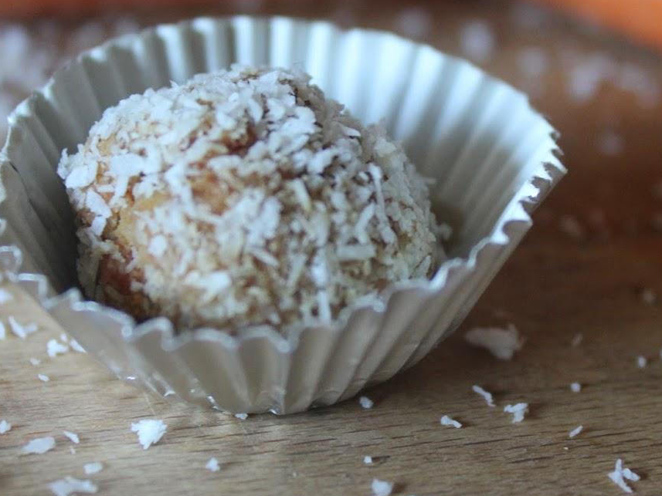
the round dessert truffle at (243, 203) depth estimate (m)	0.14
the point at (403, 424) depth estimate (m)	0.15
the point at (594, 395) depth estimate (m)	0.15
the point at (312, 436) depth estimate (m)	0.14
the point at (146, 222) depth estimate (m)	0.14
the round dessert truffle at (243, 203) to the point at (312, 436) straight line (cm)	2
